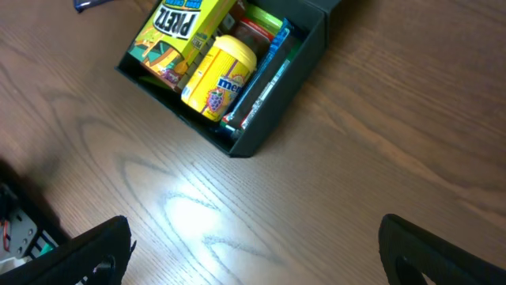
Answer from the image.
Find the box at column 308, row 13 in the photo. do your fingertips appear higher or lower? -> lower
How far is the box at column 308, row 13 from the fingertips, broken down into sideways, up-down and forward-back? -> 6.2 cm right, then 8.3 cm up, then 24.2 cm forward
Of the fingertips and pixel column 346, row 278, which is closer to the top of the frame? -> the fingertips
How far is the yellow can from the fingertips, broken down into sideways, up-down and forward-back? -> 3.9 cm left, then 1.1 cm up, then 21.6 cm forward
